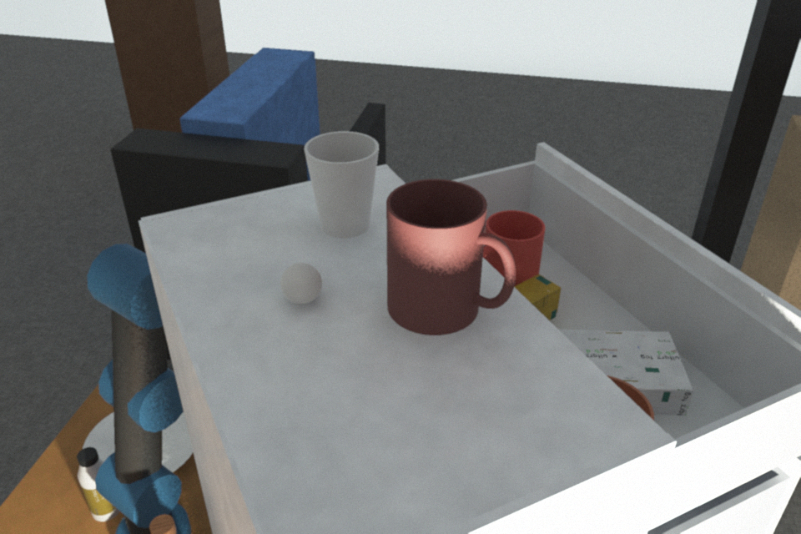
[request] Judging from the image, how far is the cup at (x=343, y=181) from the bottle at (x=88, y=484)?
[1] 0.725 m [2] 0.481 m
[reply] 1
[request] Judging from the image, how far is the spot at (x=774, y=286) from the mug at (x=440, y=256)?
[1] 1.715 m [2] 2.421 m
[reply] 1
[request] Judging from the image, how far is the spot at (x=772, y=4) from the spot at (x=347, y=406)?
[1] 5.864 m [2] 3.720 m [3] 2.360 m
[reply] 3
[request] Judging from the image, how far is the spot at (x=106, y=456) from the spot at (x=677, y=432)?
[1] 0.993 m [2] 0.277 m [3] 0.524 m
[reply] 1
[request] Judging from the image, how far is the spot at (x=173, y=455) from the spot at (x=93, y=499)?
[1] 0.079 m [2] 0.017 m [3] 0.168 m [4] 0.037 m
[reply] 3
